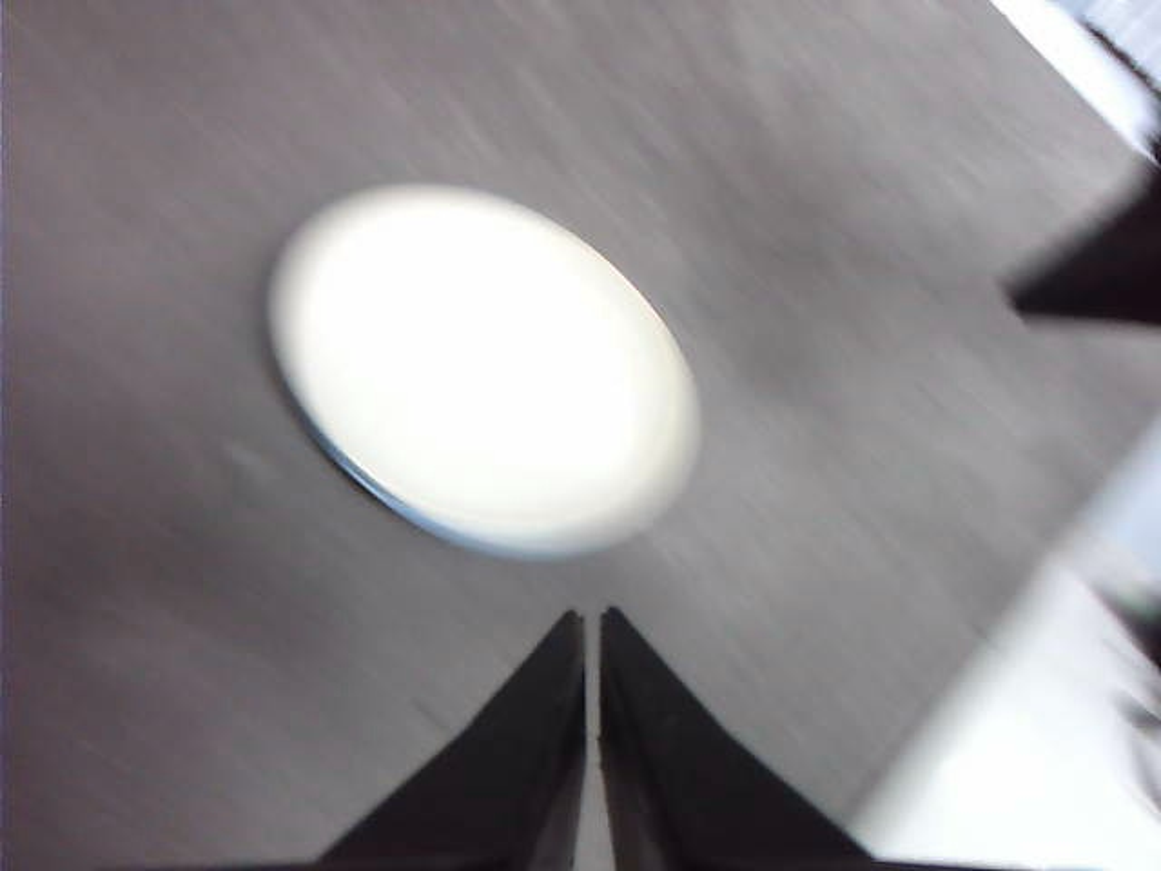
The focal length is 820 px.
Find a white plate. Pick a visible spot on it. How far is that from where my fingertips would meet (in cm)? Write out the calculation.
Where the fingertips would meet: at (600, 634), depth: about 12.3 cm
White plate: at (481, 363), depth: about 44.3 cm
Ahead = object depth - fingertip depth = 44.3 - 12.3 = 32.0 cm
Right of the fingertips: about -6.2 cm
Down from the fingertips: about -6.9 cm
Total distance = sqrt(ahead^2 + right^2 + down^2) = sqrt(32.0^2 + (-6.2)^2 + (-6.9)^2) = 33.3 cm
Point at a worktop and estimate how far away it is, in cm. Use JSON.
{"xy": [871, 363], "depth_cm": 56.2}
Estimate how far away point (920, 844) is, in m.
0.404
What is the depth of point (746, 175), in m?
0.611
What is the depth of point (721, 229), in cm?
57.3
